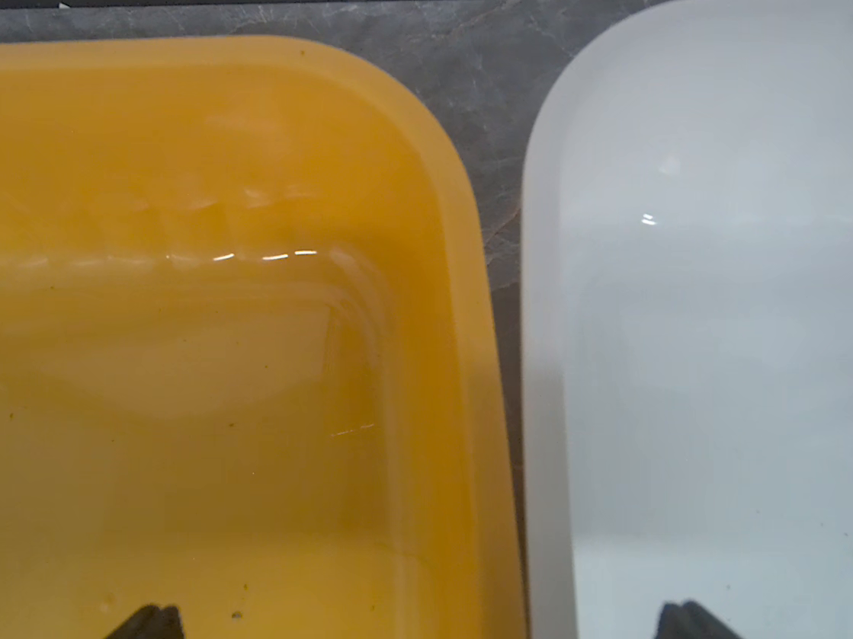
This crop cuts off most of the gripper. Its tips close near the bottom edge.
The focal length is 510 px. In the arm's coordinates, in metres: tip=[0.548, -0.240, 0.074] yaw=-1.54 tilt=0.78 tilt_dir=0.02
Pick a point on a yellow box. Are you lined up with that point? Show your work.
Yellow box: pixel (5, 429)
Spot straight below the gripper: (412, 582)
Error right in the image ≈ -0.132 m
Error up in the image ≈ 0.042 m
Image right, in the arm's axes = (cos(yaw), sin(yaw)) = (cos(-1.54), sin(-1.54)) = (0.031, -1.000)
Image up, in the arm's axes = (-sin(yaw), cos(yaw)) = (1.000, 0.031)
Move = error right × image right + error up × image up = -0.132 × (0.031, -1.000) + 0.042 × (1.000, 0.031) = (0.038, 0.133) m
Target = tip + move = (0.548, -0.240) + (0.038, 0.133) = (0.586, -0.107) m
Distance to move = √(0.038² + 0.133²) = 0.138 m
Lined up (within 0.02 m)? 0.138 ≥ 0.02, so no
